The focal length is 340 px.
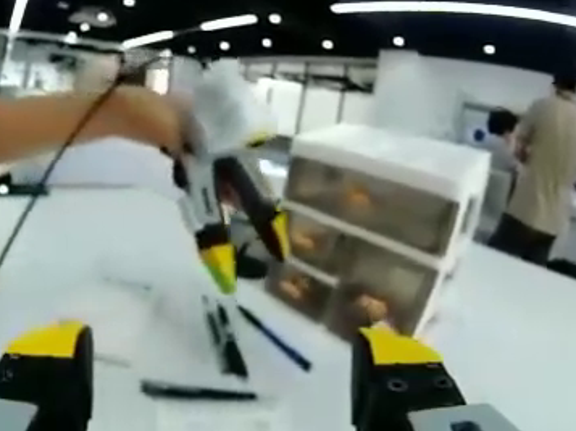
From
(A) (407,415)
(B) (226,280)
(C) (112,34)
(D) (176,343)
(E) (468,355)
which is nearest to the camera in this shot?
(A) (407,415)

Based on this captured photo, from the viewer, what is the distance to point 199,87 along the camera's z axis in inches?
10.06

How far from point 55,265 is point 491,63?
17.626ft

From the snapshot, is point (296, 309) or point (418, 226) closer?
point (418, 226)

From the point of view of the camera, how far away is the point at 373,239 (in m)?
0.358

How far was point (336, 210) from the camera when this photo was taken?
386 millimetres

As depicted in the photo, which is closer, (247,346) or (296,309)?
(247,346)

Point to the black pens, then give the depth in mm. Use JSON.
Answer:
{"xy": [229, 344], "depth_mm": 347}

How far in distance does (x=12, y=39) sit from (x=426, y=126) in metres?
6.604

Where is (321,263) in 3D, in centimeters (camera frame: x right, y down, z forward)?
(4.1, 5.8, 40.8)

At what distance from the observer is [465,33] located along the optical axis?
3772 mm

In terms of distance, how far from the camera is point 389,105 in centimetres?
485.7

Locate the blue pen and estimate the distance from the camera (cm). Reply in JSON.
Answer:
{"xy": [275, 341], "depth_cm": 37.6}

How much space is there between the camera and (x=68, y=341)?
8.3 cm

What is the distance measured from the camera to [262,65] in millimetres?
4787

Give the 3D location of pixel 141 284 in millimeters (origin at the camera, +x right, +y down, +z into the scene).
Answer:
(-192, 97, 422)

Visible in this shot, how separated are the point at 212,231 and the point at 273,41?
5.104m

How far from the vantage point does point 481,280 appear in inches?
26.26

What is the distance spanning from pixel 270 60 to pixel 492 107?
3426 millimetres
